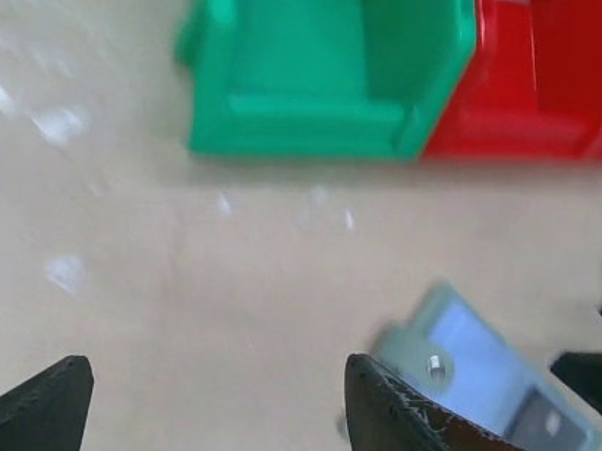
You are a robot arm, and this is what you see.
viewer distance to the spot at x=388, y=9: 31.2 cm
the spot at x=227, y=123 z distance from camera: 25.3 cm
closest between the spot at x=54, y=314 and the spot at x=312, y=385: the spot at x=54, y=314
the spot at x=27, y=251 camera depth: 25.1 cm
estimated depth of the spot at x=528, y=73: 37.7 cm
